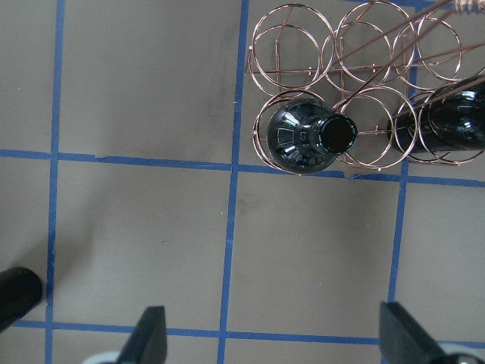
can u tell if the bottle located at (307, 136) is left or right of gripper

Right.

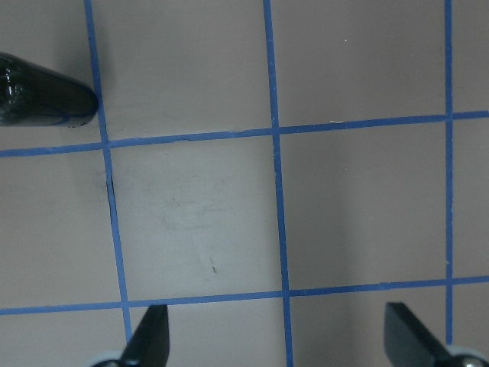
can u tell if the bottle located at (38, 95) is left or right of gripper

Left.

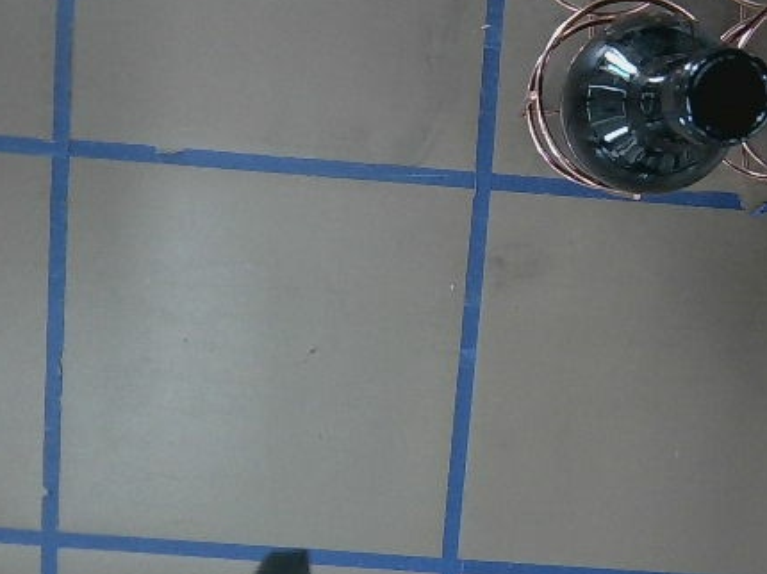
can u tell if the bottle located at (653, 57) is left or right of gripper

Right.

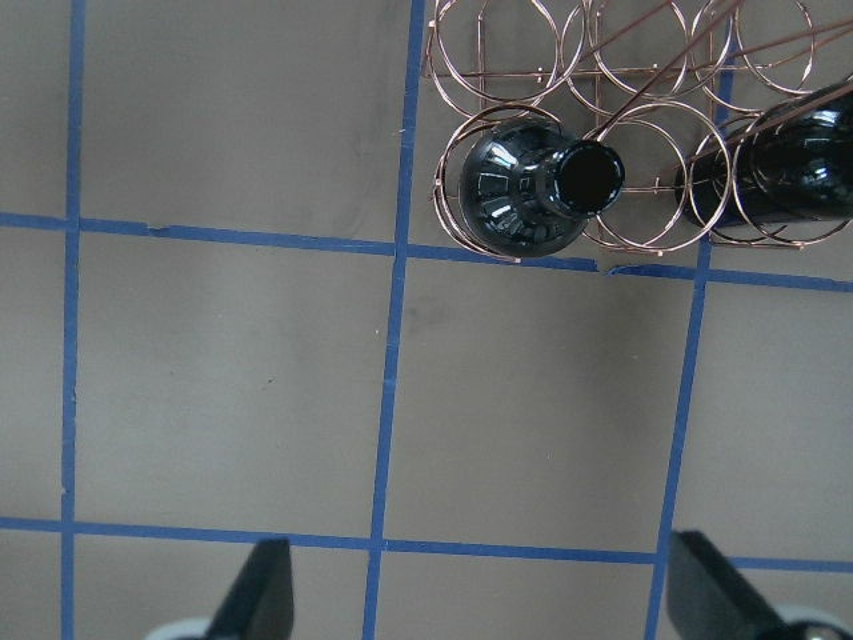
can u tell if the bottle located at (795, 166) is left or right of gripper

Right.

